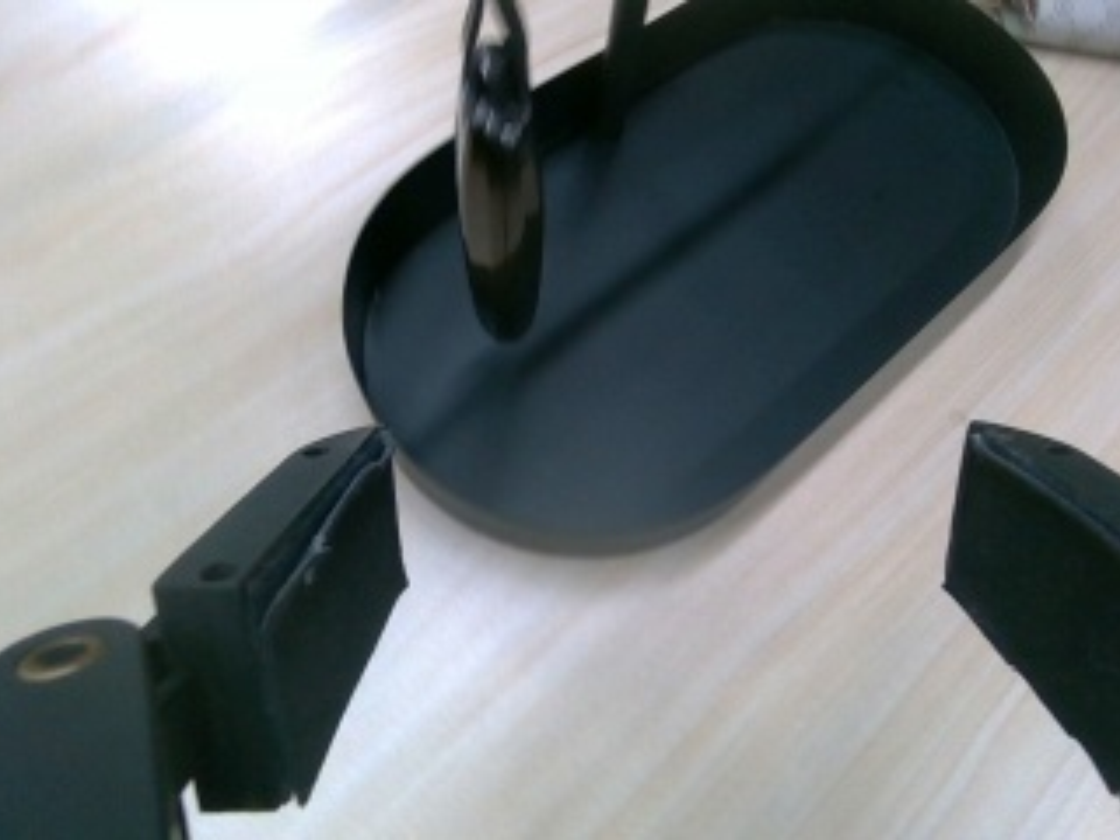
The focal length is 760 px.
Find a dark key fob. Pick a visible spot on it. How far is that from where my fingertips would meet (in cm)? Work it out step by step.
Where the fingertips would meet: at (667, 470), depth ≈ 11.4 cm
Dark key fob: at (498, 166), depth ≈ 17.2 cm
Forward = object depth - fingertip depth = 17.2 - 11.4 = 5.8 cm
Right of the fingertips ≈ -3.3 cm
Down from the fingertips ≈ -6.5 cm
Total distance = sqrt(forward^2 + right^2 + down^2) = sqrt(5.8^2 + (-3.3)^2 + (-6.5)^2) = 9.3 cm
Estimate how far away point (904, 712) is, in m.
0.224
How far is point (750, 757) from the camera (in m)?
0.215
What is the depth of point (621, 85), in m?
0.282
